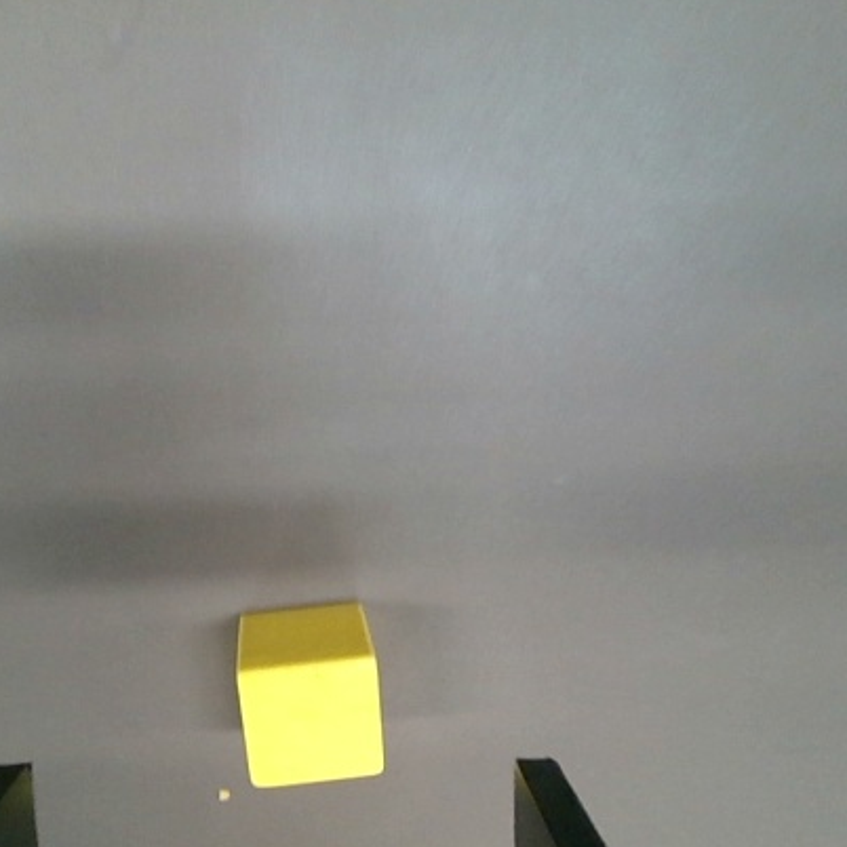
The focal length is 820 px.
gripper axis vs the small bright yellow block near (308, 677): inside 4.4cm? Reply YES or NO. YES
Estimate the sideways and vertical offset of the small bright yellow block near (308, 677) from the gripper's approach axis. right: 0.4cm; down: 2.5cm
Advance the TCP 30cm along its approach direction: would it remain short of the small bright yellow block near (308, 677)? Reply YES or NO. NO
